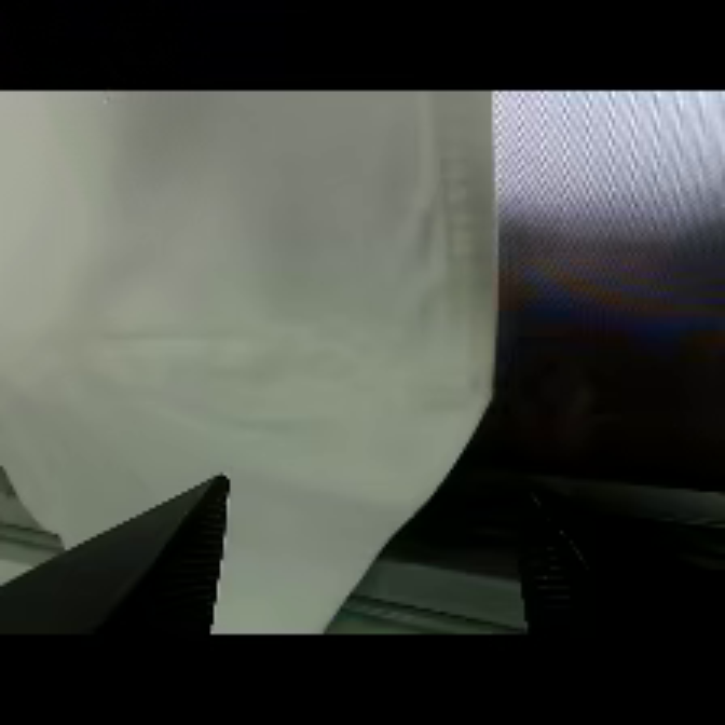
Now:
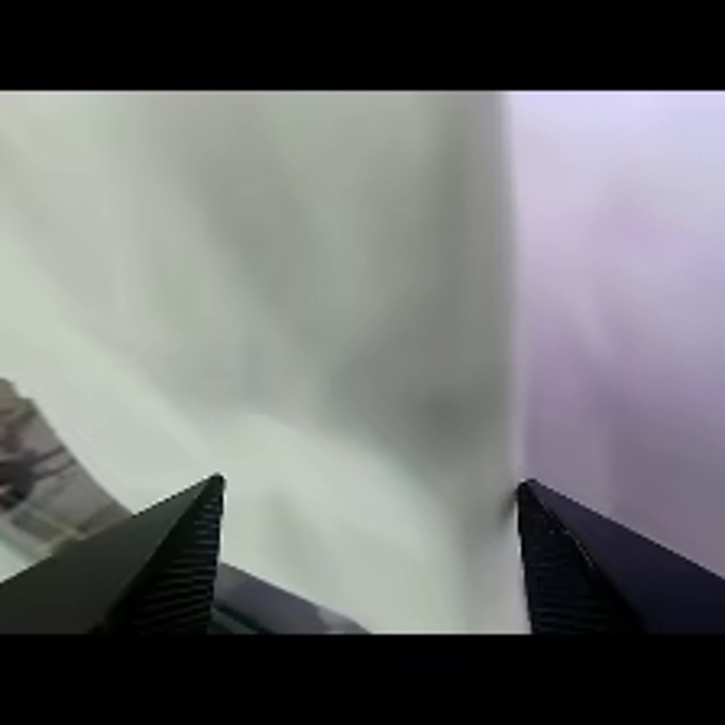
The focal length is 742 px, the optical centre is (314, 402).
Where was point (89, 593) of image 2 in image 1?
on the gripper
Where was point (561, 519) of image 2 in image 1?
on the gripper
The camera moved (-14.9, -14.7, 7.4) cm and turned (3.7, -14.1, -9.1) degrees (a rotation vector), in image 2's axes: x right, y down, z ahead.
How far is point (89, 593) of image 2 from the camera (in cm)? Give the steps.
In image 1: it moves with the camera, so can't triangulate
Estimated depth: about 11.7 cm
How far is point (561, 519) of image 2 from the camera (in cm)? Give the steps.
In image 1: it moves with the camera, so can't triangulate
Estimated depth: about 13.7 cm
